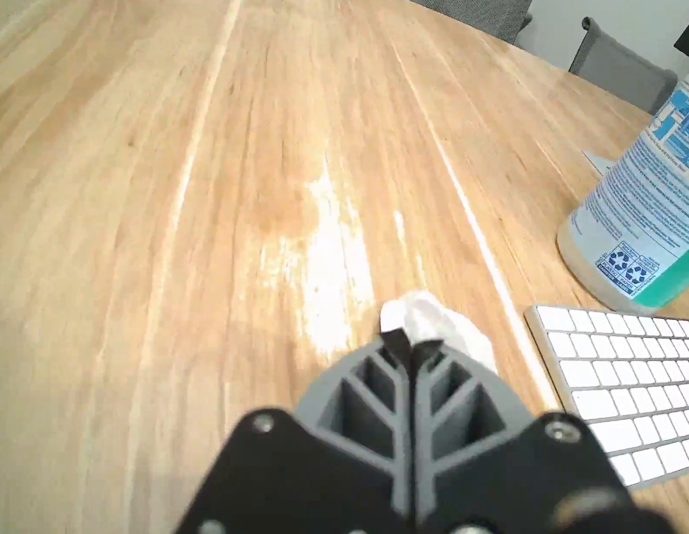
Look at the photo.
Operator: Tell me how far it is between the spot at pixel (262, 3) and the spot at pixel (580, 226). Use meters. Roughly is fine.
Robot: approximately 0.43 meters
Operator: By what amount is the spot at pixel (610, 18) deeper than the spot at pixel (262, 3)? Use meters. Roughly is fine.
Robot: approximately 1.13 meters
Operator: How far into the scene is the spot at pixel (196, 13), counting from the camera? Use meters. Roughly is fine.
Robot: approximately 0.39 meters
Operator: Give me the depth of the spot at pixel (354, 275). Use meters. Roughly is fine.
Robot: approximately 0.23 meters
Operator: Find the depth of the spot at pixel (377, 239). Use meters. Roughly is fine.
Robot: approximately 0.26 meters
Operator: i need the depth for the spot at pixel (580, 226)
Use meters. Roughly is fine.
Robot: approximately 0.30 meters
